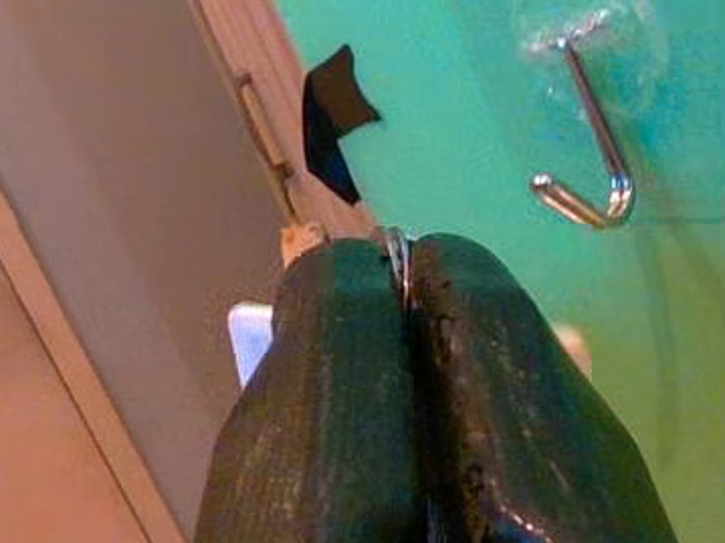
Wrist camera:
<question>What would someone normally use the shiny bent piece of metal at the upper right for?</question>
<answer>It is normally used for hanging things up.</answer>
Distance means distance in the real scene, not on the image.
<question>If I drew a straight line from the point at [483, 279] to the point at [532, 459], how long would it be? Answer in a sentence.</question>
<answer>Taking depth into account, the point at [483, 279] and the point at [532, 459] are 23 millimetres apart.</answer>
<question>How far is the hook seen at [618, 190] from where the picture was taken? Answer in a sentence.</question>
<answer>By my estimate, the hook seen at [618, 190] is 123 millimetres from the camera.</answer>
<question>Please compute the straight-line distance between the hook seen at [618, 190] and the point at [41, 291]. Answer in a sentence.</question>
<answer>In the real scene, the hook seen at [618, 190] and the point at [41, 291] are separated by 933 millimetres, point to point.</answer>
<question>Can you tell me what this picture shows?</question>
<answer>Two dark gripper fingers point toward a green surface with a metal hook and a black angular shape, beside brown and grey panels.</answer>
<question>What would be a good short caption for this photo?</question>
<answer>Dark gripper near a metal hook</answer>
